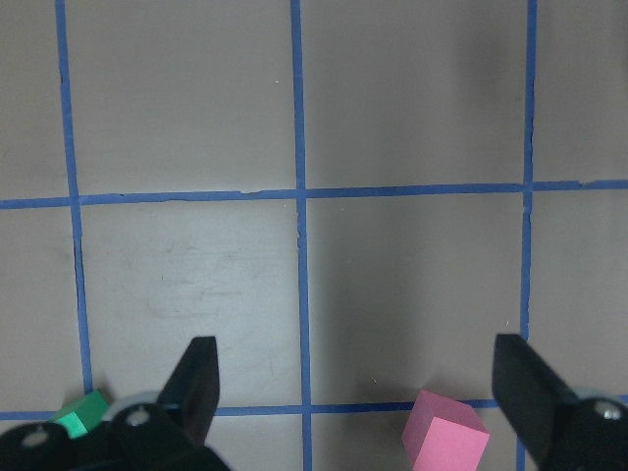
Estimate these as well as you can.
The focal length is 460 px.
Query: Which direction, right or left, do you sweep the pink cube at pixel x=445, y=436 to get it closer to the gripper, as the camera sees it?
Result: Left.
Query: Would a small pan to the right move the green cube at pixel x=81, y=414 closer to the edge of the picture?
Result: Yes.
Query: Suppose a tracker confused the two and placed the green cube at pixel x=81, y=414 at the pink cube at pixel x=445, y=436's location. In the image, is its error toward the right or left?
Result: Right.
